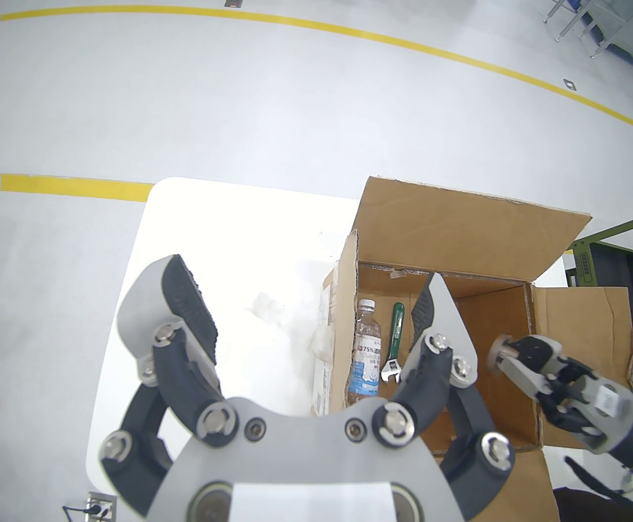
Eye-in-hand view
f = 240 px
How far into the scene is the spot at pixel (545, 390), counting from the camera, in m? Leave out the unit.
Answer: 0.231
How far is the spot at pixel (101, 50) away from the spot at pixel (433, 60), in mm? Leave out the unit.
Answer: 2205
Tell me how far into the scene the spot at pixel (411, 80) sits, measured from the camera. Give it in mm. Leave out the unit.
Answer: 1515
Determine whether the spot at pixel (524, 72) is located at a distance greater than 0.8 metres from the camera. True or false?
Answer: True.
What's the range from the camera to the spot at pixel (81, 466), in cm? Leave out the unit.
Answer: 79.9
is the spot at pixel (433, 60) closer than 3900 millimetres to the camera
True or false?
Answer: True.
